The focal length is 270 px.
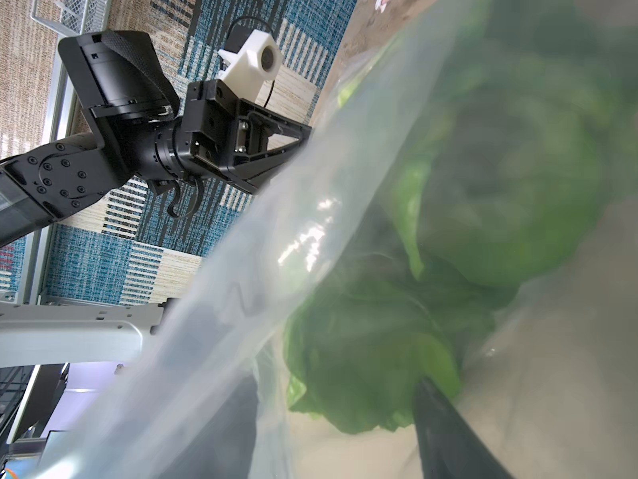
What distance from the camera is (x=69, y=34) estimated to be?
42.1 cm

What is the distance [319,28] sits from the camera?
0.56 metres

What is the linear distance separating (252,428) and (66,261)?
0.76 metres

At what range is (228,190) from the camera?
65.7 centimetres

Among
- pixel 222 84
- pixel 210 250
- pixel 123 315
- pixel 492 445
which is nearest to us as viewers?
pixel 492 445

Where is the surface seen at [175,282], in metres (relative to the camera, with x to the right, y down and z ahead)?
(-0.367, 0.103, 0.722)

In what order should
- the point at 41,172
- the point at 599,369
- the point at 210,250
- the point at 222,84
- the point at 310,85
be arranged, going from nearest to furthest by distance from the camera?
the point at 599,369
the point at 222,84
the point at 41,172
the point at 310,85
the point at 210,250

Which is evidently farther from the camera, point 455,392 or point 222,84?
point 222,84

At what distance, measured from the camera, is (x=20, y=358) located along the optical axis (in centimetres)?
32.6

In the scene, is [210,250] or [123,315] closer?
[123,315]

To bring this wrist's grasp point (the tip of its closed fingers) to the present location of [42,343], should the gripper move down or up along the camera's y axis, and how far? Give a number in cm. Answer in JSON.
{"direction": "down", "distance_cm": 6.1}

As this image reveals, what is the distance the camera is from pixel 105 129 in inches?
10.66

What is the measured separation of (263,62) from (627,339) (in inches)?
12.84

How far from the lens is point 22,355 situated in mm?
326

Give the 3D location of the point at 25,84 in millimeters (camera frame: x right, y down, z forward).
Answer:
(-492, -243, 486)

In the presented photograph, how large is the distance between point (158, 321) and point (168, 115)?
24.6 centimetres

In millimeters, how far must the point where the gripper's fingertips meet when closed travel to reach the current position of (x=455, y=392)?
56

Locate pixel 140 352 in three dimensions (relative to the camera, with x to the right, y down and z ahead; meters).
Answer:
(-0.226, 0.133, 0.359)

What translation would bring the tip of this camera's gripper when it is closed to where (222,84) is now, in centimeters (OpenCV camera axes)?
(-9.0, -17.5, 14.3)

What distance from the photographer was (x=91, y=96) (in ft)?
0.83

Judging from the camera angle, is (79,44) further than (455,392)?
Yes

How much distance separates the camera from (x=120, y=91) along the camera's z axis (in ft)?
0.83

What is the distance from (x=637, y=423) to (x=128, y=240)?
78.1 cm

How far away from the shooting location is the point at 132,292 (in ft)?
2.29

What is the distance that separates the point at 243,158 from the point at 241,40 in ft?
0.39

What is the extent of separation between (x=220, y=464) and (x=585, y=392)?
14.3 cm

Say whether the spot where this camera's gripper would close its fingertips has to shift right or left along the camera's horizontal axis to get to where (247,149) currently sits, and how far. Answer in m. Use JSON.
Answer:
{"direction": "left", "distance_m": 0.073}
